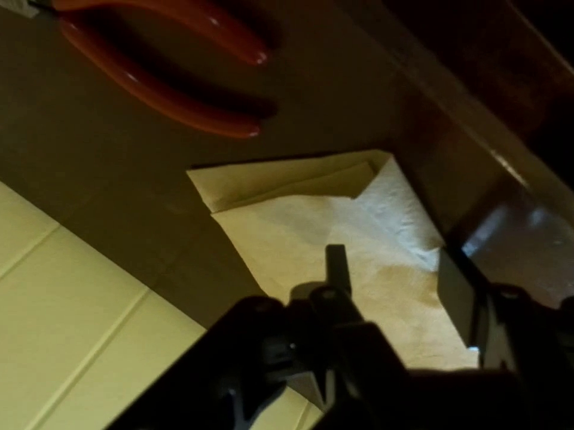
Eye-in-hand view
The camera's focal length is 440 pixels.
- depth from camera for the white paper seen at x=296, y=245
- About 0.201 m.
- depth from camera for the point at x=356, y=380
- About 0.084 m.
- depth from camera for the point at x=63, y=329
- About 0.315 m.
- depth from camera for the point at x=97, y=292
- About 0.331 m.
- depth from camera for the point at x=62, y=82
- About 0.208 m.
- depth from camera for the point at x=37, y=378
- About 0.299 m.
- Can you measure the point at x=37, y=378 to the white paper seen at x=296, y=245?
- About 0.216 m.
